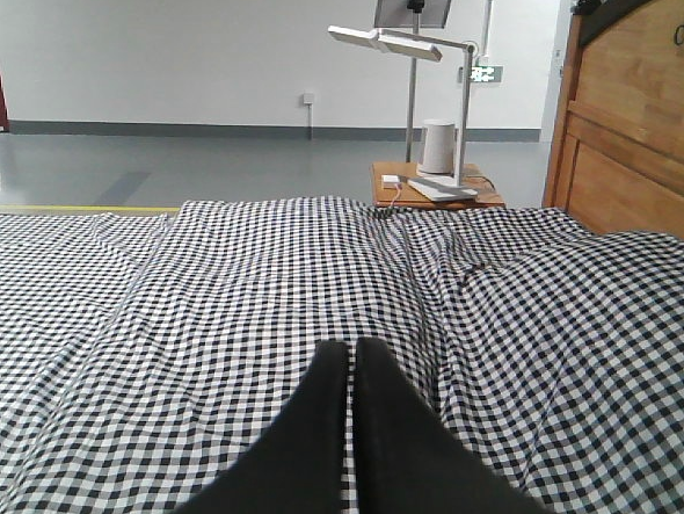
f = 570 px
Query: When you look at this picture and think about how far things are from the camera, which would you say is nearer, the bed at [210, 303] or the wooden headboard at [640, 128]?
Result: bed
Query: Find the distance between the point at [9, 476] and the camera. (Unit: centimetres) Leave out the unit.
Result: 71.7
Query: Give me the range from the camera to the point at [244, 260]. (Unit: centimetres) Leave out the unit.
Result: 114.8
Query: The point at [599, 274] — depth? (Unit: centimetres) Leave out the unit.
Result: 86.1
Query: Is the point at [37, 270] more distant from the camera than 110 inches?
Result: no
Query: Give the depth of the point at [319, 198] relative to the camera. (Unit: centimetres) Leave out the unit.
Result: 146.5
